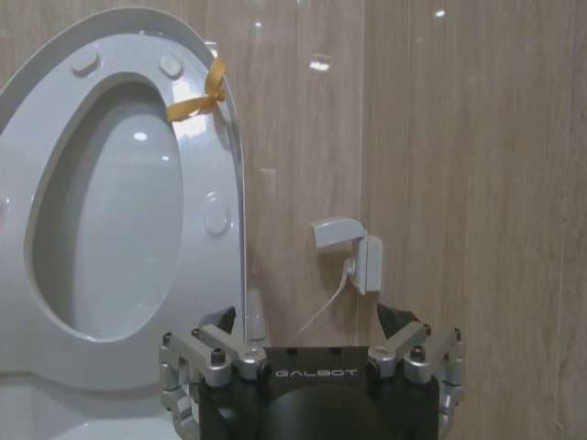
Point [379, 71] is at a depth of 74.2cm.
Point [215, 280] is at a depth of 39.6cm.
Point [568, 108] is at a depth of 27.4cm.
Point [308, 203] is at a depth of 76.5cm.
